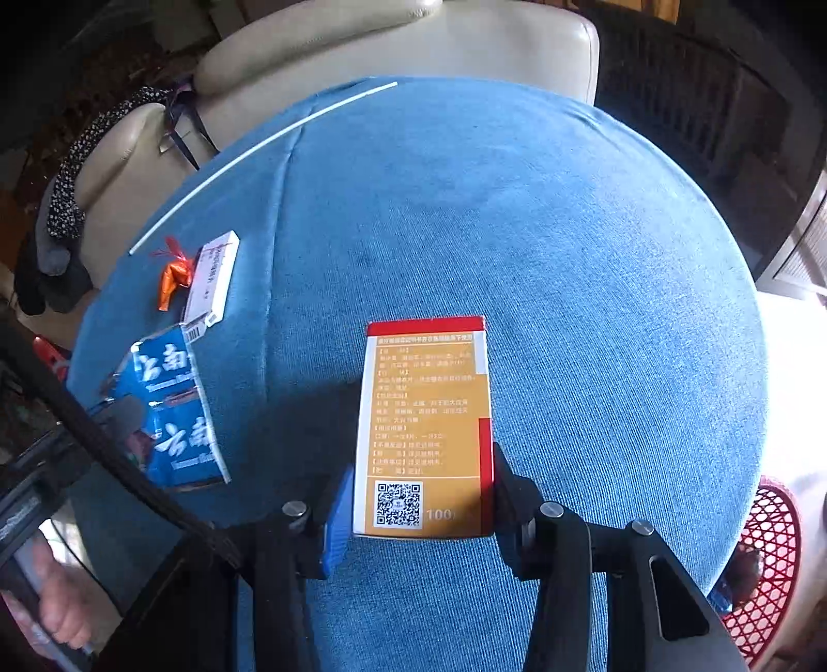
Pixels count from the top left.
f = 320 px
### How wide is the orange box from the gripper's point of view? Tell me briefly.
Around 5 centimeters, I'd say.

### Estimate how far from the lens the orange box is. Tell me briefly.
Its depth is about 10 centimeters.

